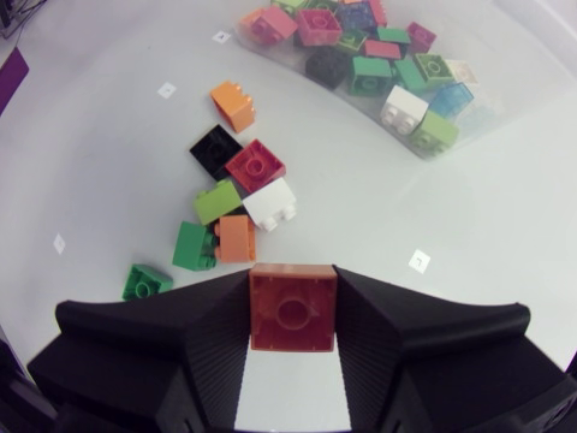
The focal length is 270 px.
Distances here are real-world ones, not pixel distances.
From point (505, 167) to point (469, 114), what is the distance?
0.14m

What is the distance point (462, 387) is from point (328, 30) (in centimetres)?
18.9

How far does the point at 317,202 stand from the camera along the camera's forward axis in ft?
0.69

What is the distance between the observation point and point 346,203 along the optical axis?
0.688 ft

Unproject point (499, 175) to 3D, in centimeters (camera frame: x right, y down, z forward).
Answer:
(20.7, -3.8, 20.8)

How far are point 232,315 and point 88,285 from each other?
0.740ft

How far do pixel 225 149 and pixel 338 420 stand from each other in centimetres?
24.0

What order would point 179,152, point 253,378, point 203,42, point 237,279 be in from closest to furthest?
point 237,279 < point 253,378 < point 179,152 < point 203,42

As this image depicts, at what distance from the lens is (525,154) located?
8.29 inches

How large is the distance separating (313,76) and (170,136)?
0.14 m

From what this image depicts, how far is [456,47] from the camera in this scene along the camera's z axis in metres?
0.09

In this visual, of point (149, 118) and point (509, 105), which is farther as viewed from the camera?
point (149, 118)

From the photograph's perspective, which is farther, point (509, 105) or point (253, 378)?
point (253, 378)

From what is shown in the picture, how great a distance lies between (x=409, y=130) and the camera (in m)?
0.19

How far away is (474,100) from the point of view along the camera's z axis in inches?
4.52

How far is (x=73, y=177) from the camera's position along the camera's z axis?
224mm

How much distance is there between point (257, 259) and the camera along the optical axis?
0.20 metres

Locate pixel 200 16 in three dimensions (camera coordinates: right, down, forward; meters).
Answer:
(-0.110, -0.240, 0.253)

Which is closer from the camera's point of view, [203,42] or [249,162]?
[249,162]

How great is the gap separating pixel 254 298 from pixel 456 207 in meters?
0.20

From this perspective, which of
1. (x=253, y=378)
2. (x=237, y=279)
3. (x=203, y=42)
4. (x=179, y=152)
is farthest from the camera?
(x=203, y=42)

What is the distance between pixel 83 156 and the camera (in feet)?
0.75

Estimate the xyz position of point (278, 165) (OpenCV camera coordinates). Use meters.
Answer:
(-0.008, -0.037, 0.197)
